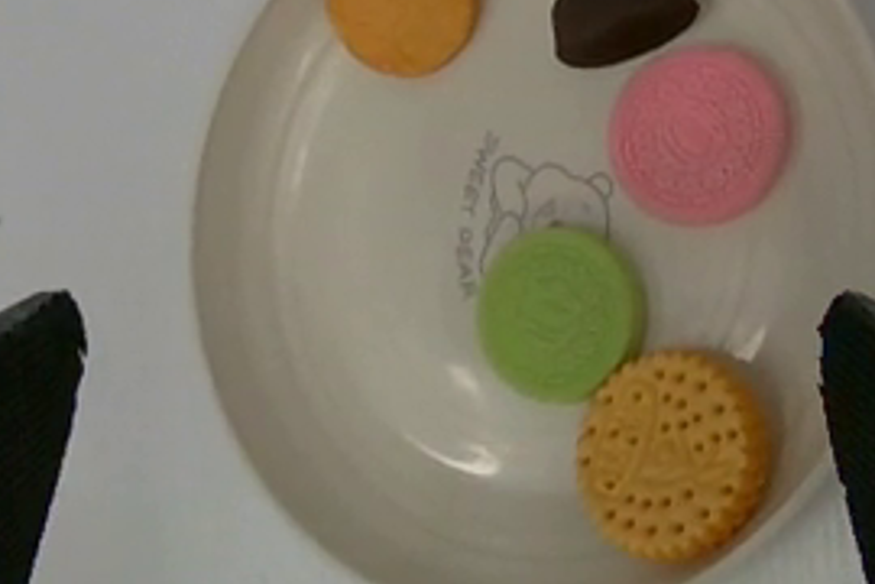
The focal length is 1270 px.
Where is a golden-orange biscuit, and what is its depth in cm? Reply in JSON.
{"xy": [672, 455], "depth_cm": 29.0}
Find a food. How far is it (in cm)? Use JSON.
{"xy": [627, 8], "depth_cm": 31.5}
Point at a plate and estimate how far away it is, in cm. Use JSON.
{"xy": [361, 193], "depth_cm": 36.1}
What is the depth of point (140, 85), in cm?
41.6
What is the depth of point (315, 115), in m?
0.370
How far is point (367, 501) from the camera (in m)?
0.339
